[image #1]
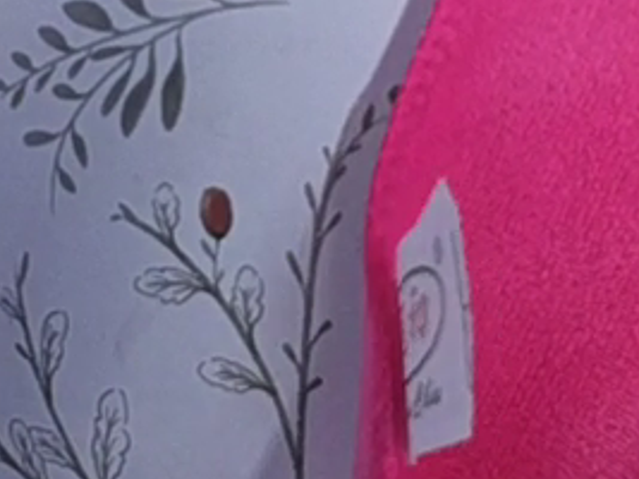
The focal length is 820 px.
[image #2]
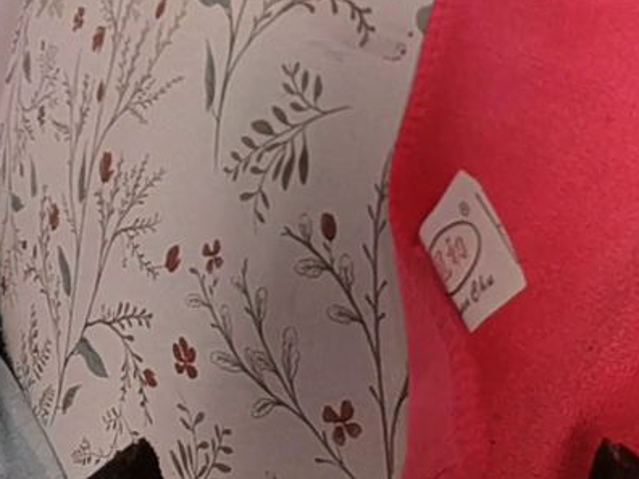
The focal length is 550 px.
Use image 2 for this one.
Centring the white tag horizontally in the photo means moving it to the left.
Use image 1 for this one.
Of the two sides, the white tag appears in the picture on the right.
